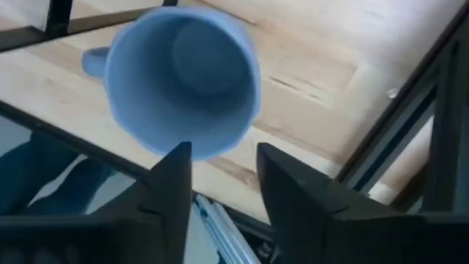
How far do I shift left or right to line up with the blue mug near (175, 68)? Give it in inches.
Left: 1.4 in

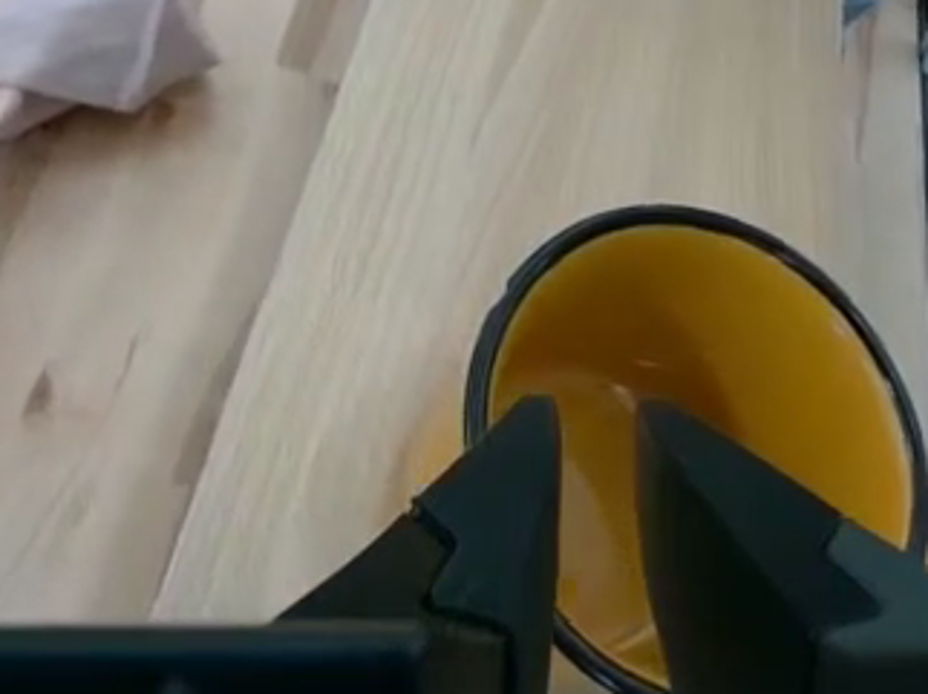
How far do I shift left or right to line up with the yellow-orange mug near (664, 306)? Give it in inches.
Right: 1.1 in

